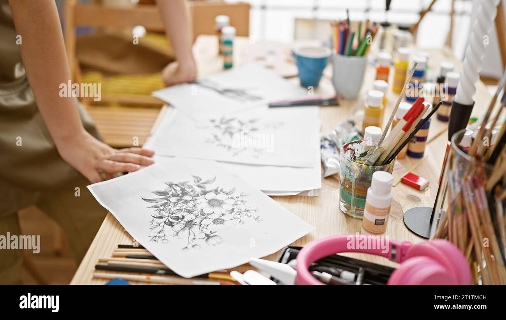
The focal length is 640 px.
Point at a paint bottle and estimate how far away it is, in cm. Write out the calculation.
Pixel: (378, 203)
Edge pixels: (372, 233), (383, 171)
Span in the image = sqrt((383 - 372)^2 + (233 - 171)^2) = 63 px
Physical span ≈ 7.8 cm
Depth = focal length * physical span / span in the image = 640 * 7.8 / 63 = 79.2 cm
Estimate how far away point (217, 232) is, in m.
0.82
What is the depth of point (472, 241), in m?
0.69
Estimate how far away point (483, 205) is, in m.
0.69
